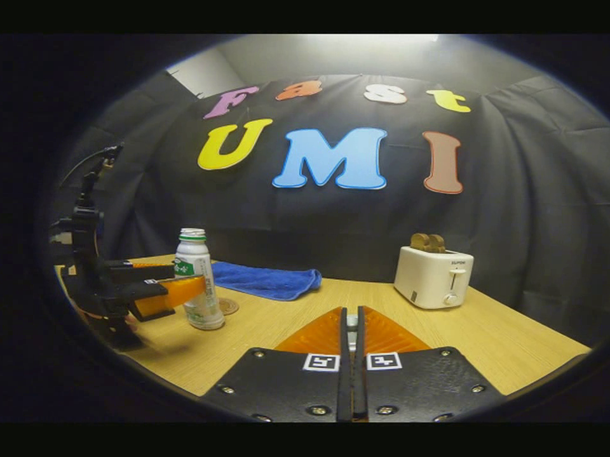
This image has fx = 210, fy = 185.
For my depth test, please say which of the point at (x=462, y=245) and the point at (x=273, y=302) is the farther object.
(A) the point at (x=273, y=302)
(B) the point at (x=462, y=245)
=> B
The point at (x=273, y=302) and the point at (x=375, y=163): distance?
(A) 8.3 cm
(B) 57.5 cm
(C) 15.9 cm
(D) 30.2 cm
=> B
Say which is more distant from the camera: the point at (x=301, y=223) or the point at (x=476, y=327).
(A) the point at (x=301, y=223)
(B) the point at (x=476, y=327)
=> A
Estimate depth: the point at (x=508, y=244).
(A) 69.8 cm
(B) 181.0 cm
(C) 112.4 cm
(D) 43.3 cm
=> D
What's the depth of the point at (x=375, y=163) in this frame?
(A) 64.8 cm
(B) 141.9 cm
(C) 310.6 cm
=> A
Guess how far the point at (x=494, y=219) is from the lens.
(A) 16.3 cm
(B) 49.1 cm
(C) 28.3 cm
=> B
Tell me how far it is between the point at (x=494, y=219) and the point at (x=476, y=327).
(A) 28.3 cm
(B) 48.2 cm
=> B
